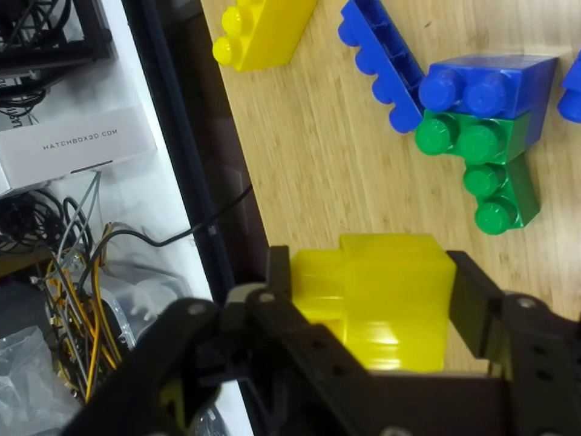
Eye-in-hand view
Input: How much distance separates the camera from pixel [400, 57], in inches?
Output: Roughly 16.1in.
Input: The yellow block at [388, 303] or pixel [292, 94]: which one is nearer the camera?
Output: Should be the yellow block at [388, 303].
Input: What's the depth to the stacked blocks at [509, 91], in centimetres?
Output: The depth is 29.1cm.
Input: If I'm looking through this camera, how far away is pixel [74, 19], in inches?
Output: It's roughly 27.1in from the lens.
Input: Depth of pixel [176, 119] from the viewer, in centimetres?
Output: It's 70.9cm away.
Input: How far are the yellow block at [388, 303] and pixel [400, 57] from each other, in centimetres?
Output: approx 31.4cm
